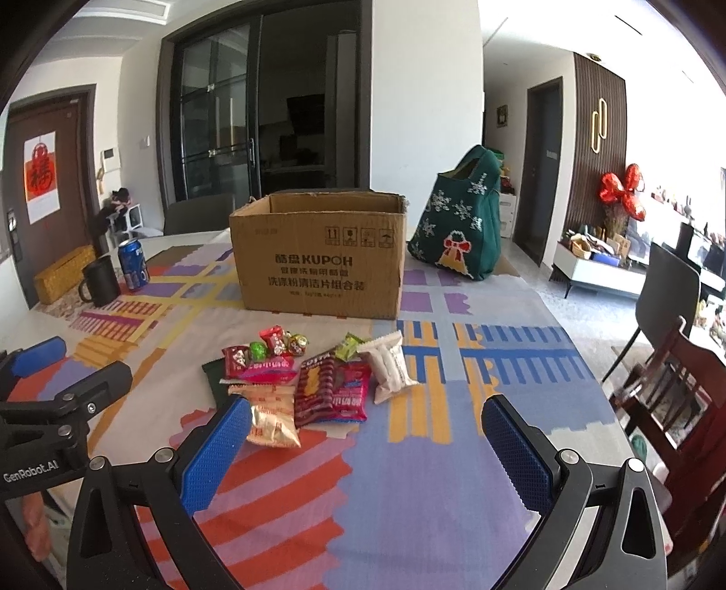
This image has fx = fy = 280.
Find the real distance, not the image one, between the open brown cardboard box located at x=320, y=257 and the white packet located at x=390, y=366. Answer in mm. Roughly is fine. Answer in a sentence.
Answer: The vector from the open brown cardboard box located at x=320, y=257 to the white packet located at x=390, y=366 has a length of 164 mm.
Find the real distance, not the image one, between the tan packet located at x=272, y=418 and the spot at x=581, y=299. Answer in mm. Roughly is fine. Answer in a sentence.
Answer: The vector from the tan packet located at x=272, y=418 to the spot at x=581, y=299 has a length of 2672 mm.
Find the real distance, not the image one, between the spot at x=463, y=435 and the green festive bag located at x=463, y=223. Answer in mm. Roughly is fine. Answer in a sentence.
Answer: The vector from the spot at x=463, y=435 to the green festive bag located at x=463, y=223 has a length of 366 mm.
